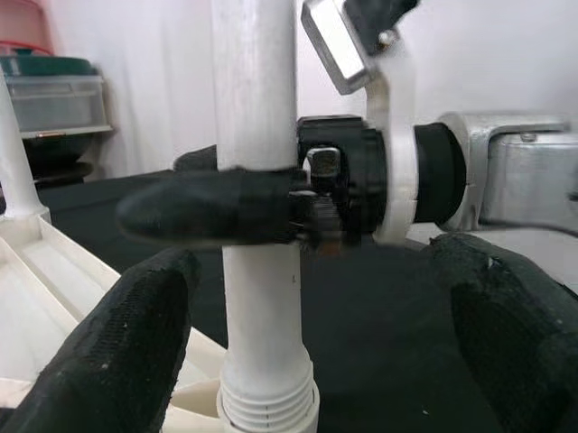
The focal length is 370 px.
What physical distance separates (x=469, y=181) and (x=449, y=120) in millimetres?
29

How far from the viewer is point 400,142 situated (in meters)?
0.145

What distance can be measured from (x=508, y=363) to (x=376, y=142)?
0.325ft

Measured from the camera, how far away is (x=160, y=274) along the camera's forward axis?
0.261 ft

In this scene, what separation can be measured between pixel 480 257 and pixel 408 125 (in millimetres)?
80

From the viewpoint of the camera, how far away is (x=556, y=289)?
2.61 inches

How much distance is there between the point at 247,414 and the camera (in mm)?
172

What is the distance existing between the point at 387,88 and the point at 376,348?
0.725 ft

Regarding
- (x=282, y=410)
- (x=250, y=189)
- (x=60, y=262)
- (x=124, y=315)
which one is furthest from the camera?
(x=60, y=262)

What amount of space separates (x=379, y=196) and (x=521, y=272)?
80mm

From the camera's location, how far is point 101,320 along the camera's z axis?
66 mm

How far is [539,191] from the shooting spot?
0.152 meters

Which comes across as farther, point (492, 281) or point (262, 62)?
point (262, 62)

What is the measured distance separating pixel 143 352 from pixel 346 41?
123mm

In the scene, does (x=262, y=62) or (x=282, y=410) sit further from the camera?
(x=282, y=410)

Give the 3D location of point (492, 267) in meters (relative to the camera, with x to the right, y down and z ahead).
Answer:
(0.040, 0.011, 0.075)

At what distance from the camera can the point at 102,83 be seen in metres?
0.976

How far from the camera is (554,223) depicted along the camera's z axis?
0.155 m

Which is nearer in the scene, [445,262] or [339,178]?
[445,262]

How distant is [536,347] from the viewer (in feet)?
0.207

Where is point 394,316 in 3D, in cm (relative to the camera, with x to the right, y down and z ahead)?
(9.0, 9.3, 33.8)

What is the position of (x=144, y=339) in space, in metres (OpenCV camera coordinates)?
(-0.028, 0.023, 0.067)

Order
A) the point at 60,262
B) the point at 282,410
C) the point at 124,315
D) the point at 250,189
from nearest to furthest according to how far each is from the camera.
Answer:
the point at 124,315
the point at 250,189
the point at 282,410
the point at 60,262
